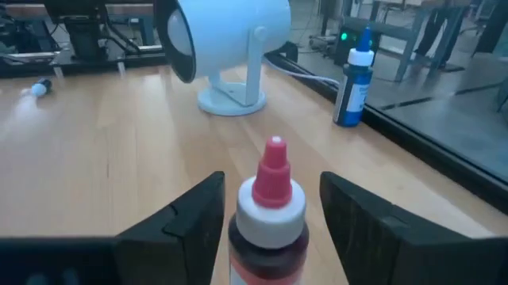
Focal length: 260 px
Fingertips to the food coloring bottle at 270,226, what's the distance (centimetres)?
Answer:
It measures 2.7 centimetres.
